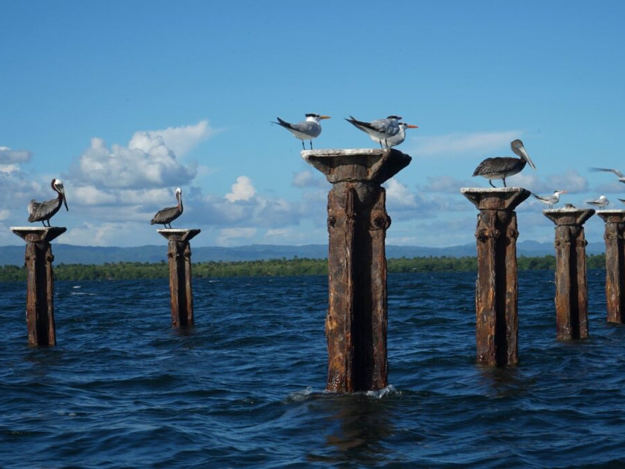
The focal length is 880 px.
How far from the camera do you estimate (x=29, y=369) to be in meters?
18.6

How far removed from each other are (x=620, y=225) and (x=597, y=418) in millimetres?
12869

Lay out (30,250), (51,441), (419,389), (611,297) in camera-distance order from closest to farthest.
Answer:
(51,441) < (419,389) < (30,250) < (611,297)

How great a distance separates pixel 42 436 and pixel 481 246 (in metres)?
7.95

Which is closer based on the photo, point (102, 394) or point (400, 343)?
point (102, 394)

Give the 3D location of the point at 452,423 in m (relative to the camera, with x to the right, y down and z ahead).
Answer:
(1.98, 2.68, 12.50)

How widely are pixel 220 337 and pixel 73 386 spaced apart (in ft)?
30.0

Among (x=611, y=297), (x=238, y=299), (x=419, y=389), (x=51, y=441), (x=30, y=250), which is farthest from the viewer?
(x=238, y=299)

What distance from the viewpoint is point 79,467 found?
34.5ft

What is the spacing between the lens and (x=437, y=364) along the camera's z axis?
18.2 metres

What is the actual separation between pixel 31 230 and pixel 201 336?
22.1 feet

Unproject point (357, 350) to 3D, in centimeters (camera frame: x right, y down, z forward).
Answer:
(61, 159, 1208)

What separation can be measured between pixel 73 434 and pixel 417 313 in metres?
24.0

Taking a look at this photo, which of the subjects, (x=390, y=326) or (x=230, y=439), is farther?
(x=390, y=326)

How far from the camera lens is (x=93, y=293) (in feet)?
237

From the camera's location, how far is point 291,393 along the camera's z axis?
14.8 meters

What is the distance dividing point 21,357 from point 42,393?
556 centimetres

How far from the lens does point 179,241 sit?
83.6 ft

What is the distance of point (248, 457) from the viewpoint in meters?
10.8

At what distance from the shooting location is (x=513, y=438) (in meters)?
11.6

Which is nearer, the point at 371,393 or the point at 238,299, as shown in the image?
the point at 371,393

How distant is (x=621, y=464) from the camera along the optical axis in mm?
10449

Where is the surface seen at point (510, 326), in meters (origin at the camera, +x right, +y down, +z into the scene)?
(3.53, 1.64, 15.77)
